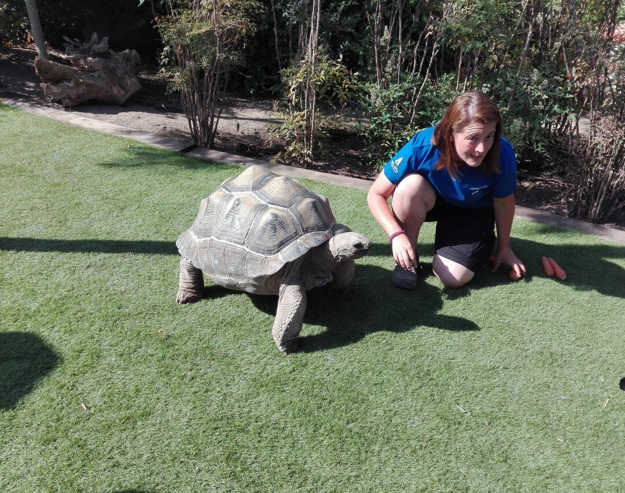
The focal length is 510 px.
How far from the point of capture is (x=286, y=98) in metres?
5.32

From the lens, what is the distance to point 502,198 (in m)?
3.21

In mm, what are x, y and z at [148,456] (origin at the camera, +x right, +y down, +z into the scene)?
(-677, 868, 2100)

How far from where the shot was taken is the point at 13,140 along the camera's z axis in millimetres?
5473

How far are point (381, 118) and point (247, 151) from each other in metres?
1.70

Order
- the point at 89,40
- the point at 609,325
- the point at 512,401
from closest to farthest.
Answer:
the point at 512,401 < the point at 609,325 < the point at 89,40

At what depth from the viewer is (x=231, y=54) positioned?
16.6ft

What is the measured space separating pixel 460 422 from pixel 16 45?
33.3ft

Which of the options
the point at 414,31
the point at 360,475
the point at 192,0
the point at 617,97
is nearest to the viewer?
the point at 360,475

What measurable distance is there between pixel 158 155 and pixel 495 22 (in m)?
3.44

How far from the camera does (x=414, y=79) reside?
498cm

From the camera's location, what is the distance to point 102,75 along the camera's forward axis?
686 centimetres

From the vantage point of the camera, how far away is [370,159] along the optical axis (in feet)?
18.4

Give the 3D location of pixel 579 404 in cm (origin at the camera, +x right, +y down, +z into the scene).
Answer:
(126, 75, 241)

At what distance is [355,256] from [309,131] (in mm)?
2924

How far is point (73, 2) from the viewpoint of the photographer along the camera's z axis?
8.52 m

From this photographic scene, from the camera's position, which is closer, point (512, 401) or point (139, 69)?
point (512, 401)

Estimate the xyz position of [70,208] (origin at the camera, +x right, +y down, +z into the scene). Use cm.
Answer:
(-196, -31, 413)

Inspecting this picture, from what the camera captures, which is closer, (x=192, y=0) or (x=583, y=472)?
(x=583, y=472)

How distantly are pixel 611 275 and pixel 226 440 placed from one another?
109 inches

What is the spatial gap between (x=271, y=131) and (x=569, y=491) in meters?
4.45

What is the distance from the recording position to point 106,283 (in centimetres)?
322

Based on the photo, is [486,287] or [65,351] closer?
[65,351]
